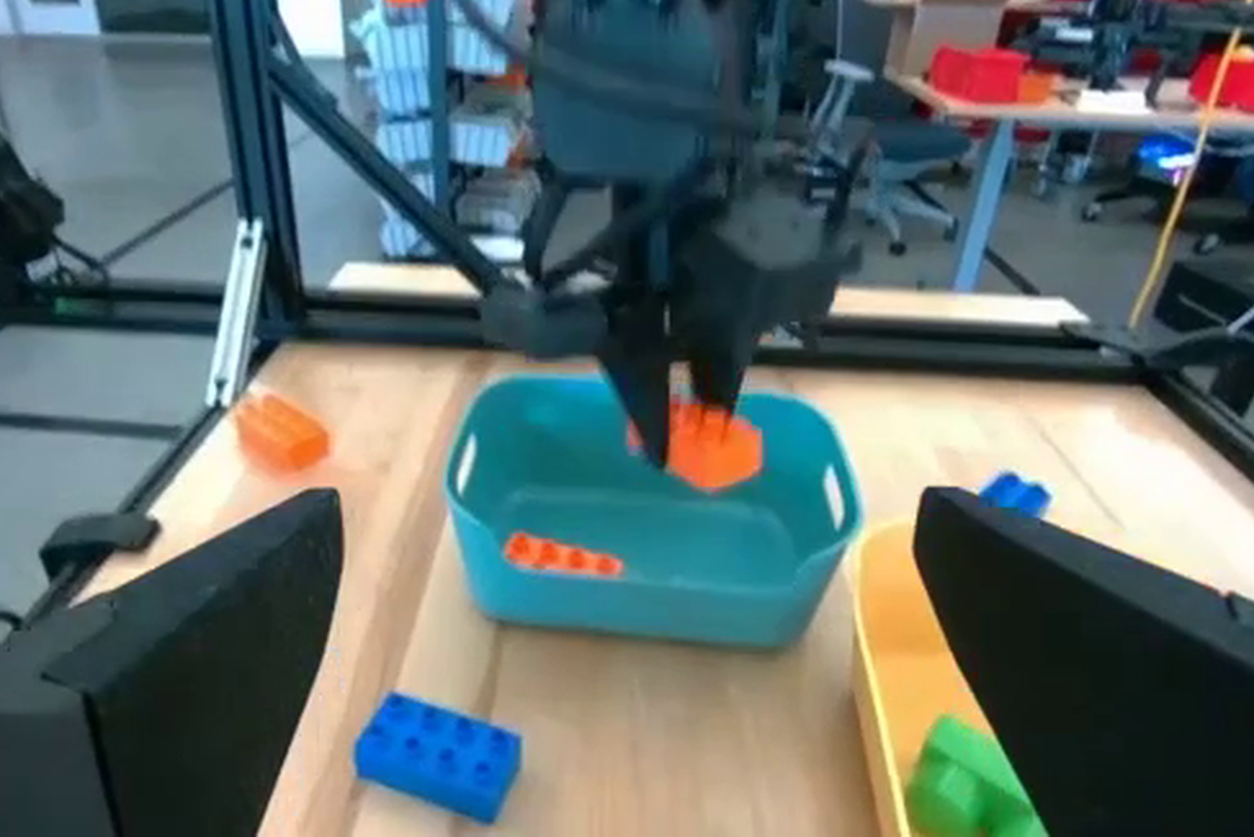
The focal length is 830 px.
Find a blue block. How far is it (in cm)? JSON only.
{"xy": [433, 755], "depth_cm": 33.2}
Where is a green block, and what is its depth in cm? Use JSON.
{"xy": [966, 797], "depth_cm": 31.2}
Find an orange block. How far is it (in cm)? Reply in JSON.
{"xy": [279, 433], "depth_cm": 54.5}
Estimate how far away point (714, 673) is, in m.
0.396
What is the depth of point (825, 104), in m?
3.398
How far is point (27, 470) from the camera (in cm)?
190.4
